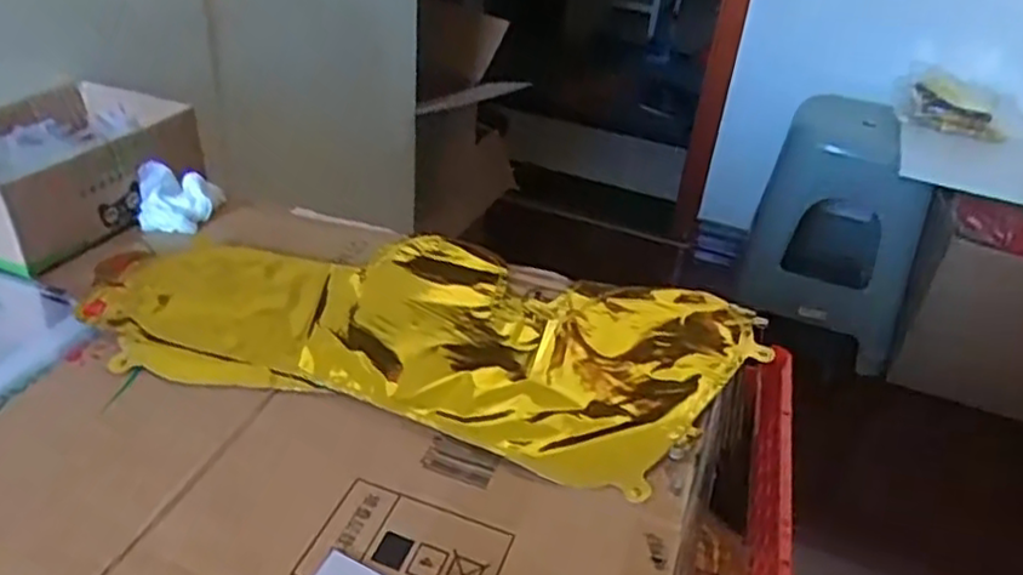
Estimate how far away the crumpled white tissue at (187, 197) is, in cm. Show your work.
Endpoints: (140, 197), (225, 197)
True span: about 6.7 cm
Apparent span = 225 - 140 = 85 px
Focal length: about 780 px
Distance from the camera = focal length * true span / apparent span = 780 * 6.7 / 85 = 61.5 cm
